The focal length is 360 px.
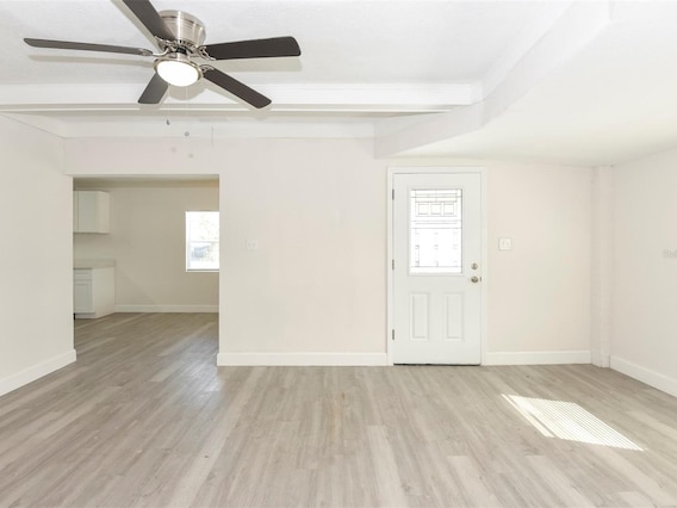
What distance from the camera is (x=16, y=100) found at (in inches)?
113

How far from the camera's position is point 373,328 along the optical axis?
3.90m

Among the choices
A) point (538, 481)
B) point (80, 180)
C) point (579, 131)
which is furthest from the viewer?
point (80, 180)

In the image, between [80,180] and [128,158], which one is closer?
[128,158]

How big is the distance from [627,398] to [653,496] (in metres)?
1.45

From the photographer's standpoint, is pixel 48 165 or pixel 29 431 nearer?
pixel 29 431

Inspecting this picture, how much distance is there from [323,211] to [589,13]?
266cm

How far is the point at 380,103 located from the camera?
292cm

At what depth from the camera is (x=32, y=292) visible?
3354 mm

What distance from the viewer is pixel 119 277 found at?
6.86m

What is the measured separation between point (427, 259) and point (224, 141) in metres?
2.54

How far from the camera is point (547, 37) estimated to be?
1952mm

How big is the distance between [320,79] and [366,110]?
18.5 inches

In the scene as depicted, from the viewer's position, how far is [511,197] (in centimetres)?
396

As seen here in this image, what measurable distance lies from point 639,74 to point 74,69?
360cm

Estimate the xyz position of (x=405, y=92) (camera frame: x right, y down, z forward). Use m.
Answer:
(0.53, -1.29, 2.90)

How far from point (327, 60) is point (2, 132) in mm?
2974

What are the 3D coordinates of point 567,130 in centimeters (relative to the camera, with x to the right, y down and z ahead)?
(177, -95, 285)

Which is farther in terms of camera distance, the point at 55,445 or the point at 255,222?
the point at 255,222

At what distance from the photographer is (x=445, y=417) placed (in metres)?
2.71

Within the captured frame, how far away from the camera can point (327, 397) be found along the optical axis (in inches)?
120

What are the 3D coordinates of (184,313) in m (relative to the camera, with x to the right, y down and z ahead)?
(-2.98, 1.14, 6.80)

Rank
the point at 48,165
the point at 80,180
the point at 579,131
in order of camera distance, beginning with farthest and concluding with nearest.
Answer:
the point at 80,180
the point at 48,165
the point at 579,131
